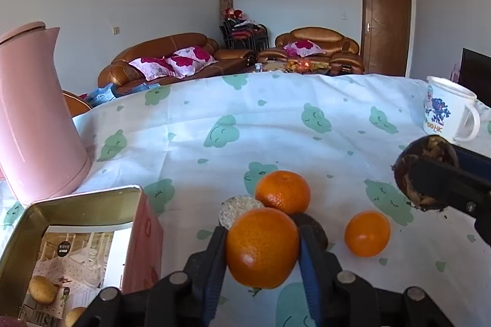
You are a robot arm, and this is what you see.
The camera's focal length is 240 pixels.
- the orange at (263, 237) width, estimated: 0.033 m
